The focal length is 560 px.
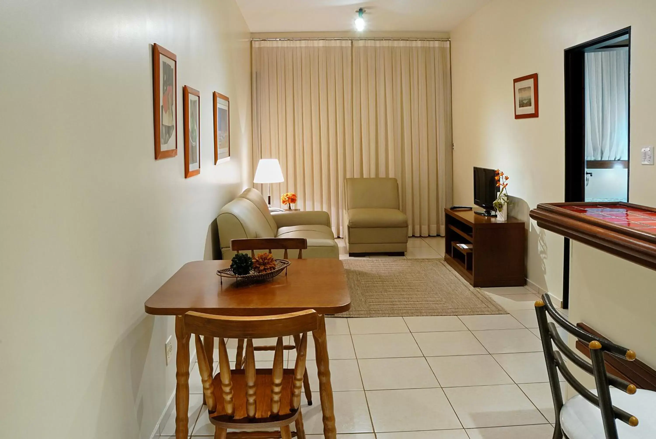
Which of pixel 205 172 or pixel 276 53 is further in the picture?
pixel 276 53

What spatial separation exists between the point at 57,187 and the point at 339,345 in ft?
8.35

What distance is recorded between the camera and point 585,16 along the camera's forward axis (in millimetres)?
4062

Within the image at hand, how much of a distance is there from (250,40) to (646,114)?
543cm

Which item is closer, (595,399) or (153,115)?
(595,399)

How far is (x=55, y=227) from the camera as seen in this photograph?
1632 millimetres

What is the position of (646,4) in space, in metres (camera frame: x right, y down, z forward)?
(1.92, -1.29, 3.35)

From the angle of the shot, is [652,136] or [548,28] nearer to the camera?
[652,136]

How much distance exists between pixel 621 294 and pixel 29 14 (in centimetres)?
199

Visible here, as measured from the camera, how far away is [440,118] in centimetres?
779

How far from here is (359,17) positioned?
6.54 meters

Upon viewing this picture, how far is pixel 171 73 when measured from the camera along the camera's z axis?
3021 mm

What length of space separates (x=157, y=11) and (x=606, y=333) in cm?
249

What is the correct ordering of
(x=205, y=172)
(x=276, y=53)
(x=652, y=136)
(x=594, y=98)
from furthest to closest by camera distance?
(x=276, y=53) > (x=594, y=98) > (x=205, y=172) > (x=652, y=136)

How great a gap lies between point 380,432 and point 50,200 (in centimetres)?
183

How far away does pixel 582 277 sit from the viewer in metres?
2.14

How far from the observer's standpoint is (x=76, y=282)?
1770mm

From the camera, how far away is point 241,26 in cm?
652

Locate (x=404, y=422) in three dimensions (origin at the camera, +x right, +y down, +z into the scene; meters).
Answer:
(0.38, 1.00, 2.75)

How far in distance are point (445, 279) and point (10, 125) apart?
4.65 metres

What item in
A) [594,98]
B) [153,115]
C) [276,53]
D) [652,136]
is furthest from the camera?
[276,53]

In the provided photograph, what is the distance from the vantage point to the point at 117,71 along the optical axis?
2.18m

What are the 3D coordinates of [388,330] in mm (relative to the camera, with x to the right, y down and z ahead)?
(442, 821, 4105)
